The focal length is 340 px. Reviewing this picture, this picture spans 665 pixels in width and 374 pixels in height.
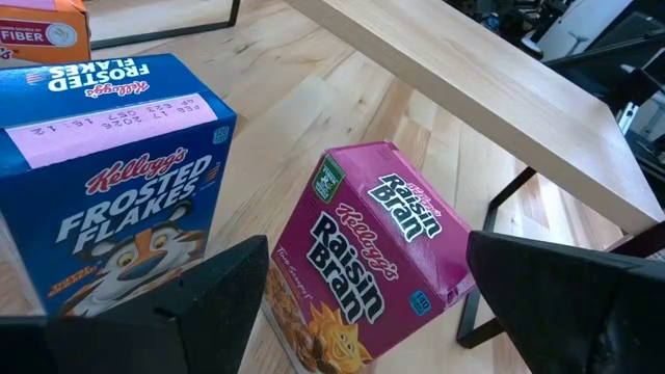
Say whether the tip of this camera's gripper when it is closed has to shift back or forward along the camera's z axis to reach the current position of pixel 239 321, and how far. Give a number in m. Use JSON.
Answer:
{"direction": "back", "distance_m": 0.026}

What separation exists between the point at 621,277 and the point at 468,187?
36.7 centimetres

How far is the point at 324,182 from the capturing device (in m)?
0.142

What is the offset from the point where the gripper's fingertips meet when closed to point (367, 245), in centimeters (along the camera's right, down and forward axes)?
(0.2, 0.3, 2.2)

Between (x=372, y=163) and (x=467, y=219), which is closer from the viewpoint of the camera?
(x=372, y=163)

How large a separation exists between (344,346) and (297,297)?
36 mm

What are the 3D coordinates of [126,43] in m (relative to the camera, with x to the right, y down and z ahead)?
(-0.210, -0.147, 0.334)

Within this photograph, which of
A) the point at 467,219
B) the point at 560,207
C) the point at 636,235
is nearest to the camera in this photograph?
the point at 636,235

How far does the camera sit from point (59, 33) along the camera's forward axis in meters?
0.134

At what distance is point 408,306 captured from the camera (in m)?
0.123

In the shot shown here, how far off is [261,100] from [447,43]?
207 millimetres

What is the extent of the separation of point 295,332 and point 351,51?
0.494 metres

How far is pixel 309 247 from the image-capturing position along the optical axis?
0.161 m

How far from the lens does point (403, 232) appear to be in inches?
4.82

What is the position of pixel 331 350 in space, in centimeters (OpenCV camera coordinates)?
(-0.2, 7.9, 16.5)

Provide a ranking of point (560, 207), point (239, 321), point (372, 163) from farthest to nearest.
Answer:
point (560, 207), point (372, 163), point (239, 321)

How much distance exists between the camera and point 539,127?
184mm

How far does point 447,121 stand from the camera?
52.5cm

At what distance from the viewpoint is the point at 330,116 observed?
395mm

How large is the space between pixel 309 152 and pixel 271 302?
0.167m

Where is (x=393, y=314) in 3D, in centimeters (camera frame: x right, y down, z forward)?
(2.2, 4.8, 12.9)

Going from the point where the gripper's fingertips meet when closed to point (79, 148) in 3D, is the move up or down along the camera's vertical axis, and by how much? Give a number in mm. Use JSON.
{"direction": "up", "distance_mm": 31}

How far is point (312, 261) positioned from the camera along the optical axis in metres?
0.162

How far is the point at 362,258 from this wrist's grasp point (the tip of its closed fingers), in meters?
0.027

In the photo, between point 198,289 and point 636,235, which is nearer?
point 198,289

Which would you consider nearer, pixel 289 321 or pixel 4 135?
pixel 4 135

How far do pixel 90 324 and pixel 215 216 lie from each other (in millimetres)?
204
